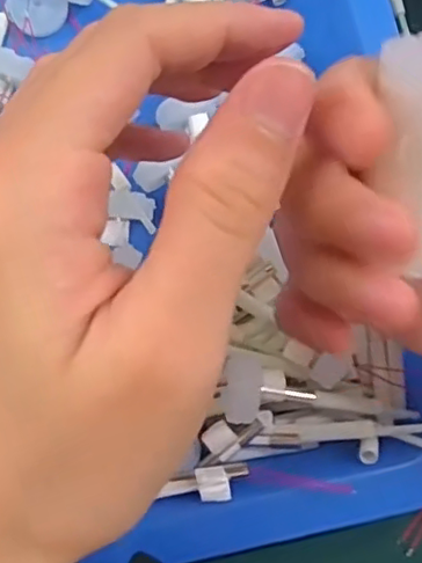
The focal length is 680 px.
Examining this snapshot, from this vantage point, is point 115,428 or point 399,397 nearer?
point 115,428

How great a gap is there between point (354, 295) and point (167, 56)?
0.208ft

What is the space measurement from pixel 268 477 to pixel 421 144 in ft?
0.366

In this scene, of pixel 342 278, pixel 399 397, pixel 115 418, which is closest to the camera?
pixel 115 418

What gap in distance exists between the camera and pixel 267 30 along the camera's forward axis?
0.142 m

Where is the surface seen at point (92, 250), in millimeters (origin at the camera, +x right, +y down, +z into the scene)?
(-21, -6, 119)

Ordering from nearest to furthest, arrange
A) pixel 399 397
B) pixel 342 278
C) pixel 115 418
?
pixel 115 418 < pixel 342 278 < pixel 399 397

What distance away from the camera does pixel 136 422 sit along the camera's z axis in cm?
11.6

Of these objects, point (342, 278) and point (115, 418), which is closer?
point (115, 418)

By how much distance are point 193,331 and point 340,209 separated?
0.140ft

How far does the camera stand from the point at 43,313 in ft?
0.372

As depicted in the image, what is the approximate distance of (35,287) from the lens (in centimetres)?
11.3

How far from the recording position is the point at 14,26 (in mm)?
235

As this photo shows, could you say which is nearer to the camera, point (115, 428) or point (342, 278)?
point (115, 428)

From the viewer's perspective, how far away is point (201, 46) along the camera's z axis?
0.135m

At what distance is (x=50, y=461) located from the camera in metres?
0.118

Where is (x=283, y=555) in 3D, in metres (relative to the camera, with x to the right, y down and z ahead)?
(0.022, 0.084, 0.221)

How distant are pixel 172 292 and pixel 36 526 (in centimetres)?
5.1

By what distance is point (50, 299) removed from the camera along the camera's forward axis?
0.374 feet

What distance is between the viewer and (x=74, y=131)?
0.117m

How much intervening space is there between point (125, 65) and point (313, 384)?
12.3cm

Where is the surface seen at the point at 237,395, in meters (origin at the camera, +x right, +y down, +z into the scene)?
(0.007, 0.033, 0.205)
